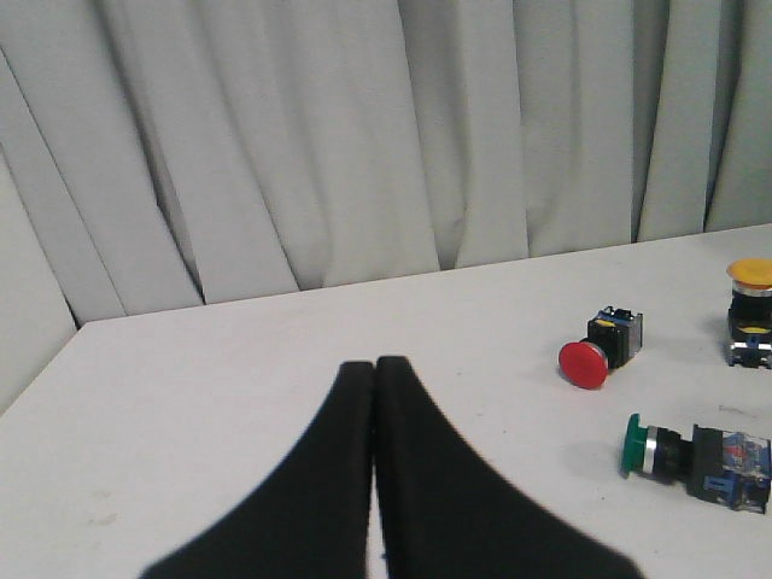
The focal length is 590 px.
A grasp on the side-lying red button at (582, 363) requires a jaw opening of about 0.036 m.
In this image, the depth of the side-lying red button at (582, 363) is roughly 0.451 m.
